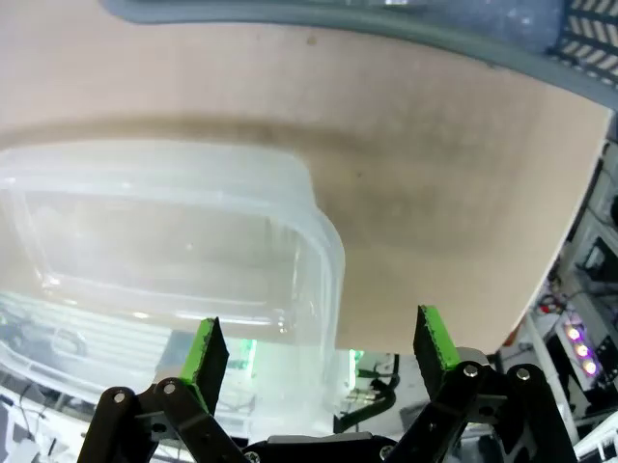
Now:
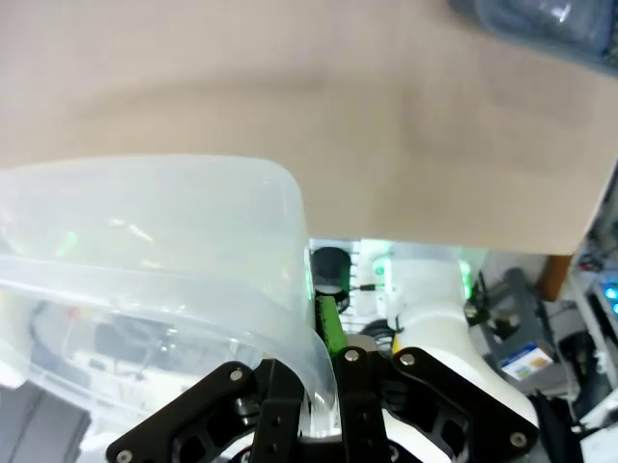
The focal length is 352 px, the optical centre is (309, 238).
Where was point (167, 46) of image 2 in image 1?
out of view
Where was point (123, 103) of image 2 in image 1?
out of view
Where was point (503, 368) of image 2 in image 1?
hidden
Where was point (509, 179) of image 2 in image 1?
[375, 263]
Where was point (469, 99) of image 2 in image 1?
[285, 141]
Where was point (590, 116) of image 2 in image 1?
[525, 157]
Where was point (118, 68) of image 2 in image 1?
out of view
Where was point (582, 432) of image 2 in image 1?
out of view
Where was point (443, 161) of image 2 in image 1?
[258, 238]
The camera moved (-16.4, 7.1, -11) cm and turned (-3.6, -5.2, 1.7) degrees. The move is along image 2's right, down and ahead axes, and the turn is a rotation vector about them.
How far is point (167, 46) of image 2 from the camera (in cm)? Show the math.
Match in image 1: out of view, so can't triangulate
Depth ≈ 31.7 cm
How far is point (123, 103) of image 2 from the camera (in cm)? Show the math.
Match in image 1: out of view, so can't triangulate
Depth ≈ 36.1 cm
